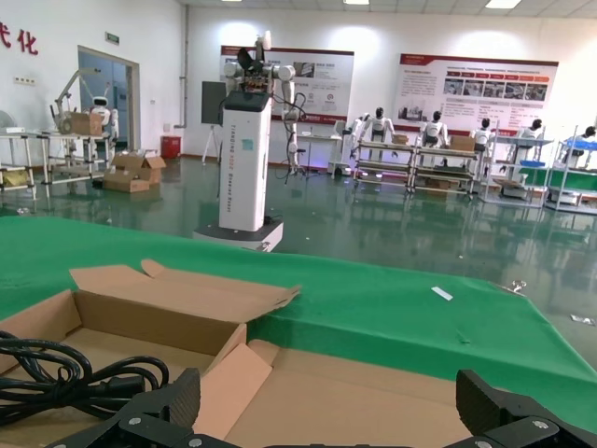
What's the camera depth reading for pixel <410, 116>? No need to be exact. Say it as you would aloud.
Six hundred twenty-four centimetres
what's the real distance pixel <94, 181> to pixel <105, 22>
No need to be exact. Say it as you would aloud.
Two hundred forty-seven centimetres
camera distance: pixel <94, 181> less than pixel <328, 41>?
Yes
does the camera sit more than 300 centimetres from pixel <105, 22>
Yes
